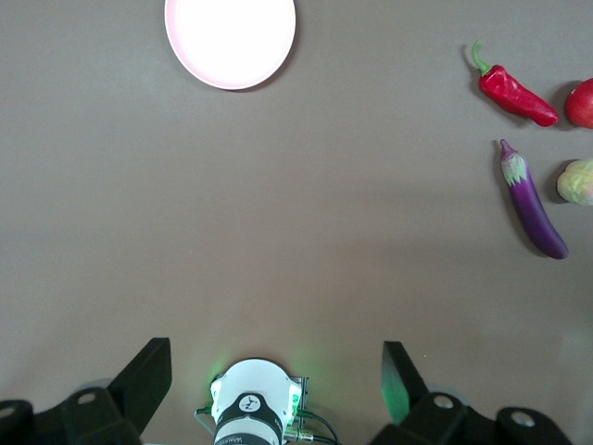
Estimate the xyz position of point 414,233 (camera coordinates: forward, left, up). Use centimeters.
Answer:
(66.1, -21.2, -1.2)

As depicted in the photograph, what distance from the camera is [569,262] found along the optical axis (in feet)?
2.227

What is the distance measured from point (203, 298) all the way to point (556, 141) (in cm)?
70.0

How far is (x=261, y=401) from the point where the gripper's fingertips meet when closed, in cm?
56.7

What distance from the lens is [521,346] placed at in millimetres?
727

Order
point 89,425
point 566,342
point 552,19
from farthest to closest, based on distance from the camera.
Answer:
point 566,342 → point 552,19 → point 89,425

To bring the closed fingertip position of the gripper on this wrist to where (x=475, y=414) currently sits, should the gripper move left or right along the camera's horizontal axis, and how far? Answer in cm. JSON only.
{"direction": "right", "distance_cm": 6.4}

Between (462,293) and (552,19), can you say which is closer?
(552,19)

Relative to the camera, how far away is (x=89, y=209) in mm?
649

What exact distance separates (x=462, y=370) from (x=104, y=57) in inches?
34.98

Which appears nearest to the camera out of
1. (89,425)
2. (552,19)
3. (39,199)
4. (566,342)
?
(89,425)

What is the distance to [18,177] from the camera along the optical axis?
634mm

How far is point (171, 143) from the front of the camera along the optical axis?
61.6 cm

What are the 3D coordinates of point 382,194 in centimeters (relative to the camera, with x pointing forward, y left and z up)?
(64.1, -14.8, 5.8)

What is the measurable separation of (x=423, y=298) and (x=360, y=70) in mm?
435

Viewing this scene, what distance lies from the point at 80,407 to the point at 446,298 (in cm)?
69.6

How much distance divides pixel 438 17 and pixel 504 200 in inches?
13.09

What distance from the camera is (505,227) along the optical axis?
66.0 centimetres

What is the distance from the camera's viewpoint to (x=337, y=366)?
74.1 centimetres

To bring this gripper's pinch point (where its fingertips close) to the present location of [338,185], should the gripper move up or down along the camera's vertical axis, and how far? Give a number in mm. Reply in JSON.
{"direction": "up", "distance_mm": 134}

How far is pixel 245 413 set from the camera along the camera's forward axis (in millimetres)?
628

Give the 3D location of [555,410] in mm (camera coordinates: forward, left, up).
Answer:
(769, -552, -396)

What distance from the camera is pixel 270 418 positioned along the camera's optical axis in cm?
63.9

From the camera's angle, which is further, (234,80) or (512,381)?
(512,381)

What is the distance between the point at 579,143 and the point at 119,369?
0.977 meters

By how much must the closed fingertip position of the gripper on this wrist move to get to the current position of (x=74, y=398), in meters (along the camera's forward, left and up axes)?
(-0.060, 0.055, 0.012)

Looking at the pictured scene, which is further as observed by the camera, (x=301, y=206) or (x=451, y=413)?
(x=301, y=206)
